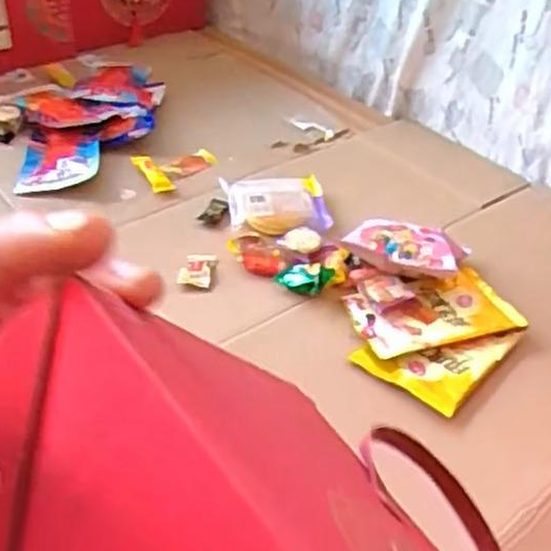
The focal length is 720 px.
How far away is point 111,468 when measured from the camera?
15.7cm

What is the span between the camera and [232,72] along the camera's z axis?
1196 millimetres

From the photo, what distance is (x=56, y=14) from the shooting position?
1124 millimetres

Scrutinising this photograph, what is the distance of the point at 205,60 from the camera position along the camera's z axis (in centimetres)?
123.2

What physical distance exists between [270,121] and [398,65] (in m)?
0.212

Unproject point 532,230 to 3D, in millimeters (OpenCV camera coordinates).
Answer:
(301, -52, 832)

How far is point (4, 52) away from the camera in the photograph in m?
1.095

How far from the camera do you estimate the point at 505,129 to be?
93.6 centimetres

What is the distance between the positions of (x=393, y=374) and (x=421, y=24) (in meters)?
0.543

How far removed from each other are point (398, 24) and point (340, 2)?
156 mm

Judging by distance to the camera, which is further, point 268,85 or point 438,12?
point 268,85

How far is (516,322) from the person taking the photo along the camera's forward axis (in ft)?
2.243

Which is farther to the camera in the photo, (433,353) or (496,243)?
(496,243)

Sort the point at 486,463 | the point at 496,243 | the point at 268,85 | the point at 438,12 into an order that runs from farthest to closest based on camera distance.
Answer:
the point at 268,85 → the point at 438,12 → the point at 496,243 → the point at 486,463

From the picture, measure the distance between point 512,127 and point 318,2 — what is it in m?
0.424

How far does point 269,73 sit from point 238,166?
1.051 feet

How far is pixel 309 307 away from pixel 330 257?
64mm

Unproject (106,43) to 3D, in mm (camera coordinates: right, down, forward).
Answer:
(-299, -411, 1260)

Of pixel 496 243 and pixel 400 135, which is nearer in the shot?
pixel 496 243

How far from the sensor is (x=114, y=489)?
0.510ft

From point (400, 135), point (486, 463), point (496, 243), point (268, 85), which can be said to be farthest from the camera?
point (268, 85)

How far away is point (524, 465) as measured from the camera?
1.880 ft

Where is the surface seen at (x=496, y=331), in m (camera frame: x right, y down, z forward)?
(0.209, 0.053, 0.676)
